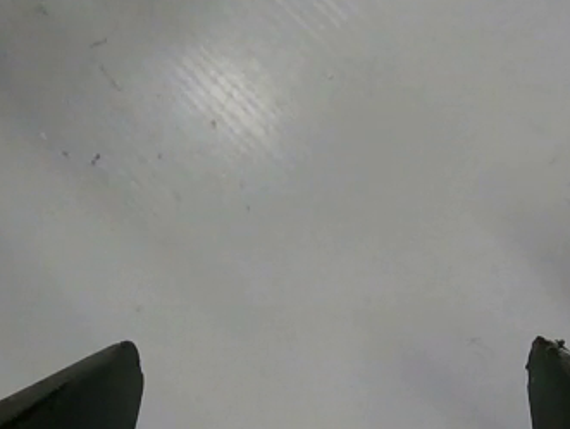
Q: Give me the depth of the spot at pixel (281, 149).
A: It's roughly 29.8 cm from the lens.
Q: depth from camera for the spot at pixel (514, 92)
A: Estimated at 26.1 cm.
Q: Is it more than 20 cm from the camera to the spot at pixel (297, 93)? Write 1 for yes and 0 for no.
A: 1
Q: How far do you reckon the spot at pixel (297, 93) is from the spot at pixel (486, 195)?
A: Somewhere around 8.9 cm.
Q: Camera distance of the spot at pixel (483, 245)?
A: The depth is 27.8 cm.
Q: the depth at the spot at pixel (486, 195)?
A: Estimated at 27.3 cm.
